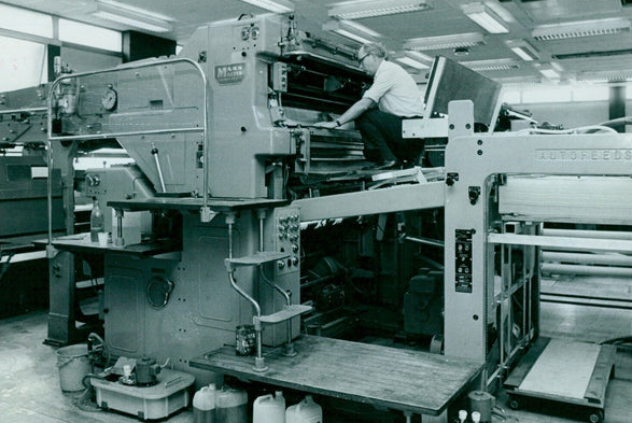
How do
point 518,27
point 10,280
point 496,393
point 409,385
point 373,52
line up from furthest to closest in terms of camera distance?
point 518,27, point 10,280, point 373,52, point 496,393, point 409,385

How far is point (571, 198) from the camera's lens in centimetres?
324

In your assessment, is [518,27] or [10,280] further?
[518,27]

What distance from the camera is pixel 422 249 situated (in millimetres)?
5031

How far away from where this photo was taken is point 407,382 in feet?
9.74

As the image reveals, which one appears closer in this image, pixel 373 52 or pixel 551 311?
pixel 373 52

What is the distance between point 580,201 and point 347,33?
7.41m

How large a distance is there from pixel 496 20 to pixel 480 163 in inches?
263

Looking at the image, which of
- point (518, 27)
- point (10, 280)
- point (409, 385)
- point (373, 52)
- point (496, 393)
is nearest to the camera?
point (409, 385)

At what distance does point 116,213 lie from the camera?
3924 millimetres

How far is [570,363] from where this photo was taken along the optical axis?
3.97 metres

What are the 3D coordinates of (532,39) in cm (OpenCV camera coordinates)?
(367, -292, 1029)

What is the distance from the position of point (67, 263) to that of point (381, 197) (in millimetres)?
3018

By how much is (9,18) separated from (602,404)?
332 inches

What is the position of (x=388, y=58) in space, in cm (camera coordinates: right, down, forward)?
(57, -120, 482)

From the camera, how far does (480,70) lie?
13.7 meters

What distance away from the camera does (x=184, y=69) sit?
3992 mm

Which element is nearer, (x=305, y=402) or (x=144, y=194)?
(x=305, y=402)

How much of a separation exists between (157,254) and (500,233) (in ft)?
6.94

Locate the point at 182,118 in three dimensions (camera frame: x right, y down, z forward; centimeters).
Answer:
(-85, -59, 399)

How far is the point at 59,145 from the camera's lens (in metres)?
5.24

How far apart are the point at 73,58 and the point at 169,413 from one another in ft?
24.4

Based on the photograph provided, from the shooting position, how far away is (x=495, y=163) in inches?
125
